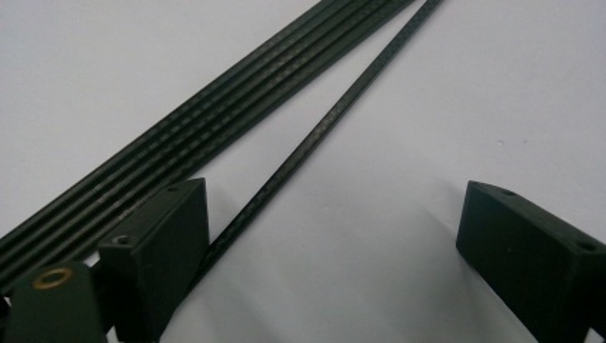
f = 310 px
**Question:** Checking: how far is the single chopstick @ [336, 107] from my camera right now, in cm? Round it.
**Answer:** The depth is 13 cm.

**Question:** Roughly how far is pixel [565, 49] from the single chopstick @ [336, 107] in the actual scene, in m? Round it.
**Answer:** Just about 0.11 m.

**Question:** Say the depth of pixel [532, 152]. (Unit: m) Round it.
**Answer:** Approximately 0.12 m.

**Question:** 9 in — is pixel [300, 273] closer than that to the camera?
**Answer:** yes

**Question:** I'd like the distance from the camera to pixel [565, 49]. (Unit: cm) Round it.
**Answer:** Approximately 14 cm.

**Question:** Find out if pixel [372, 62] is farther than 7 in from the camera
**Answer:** no

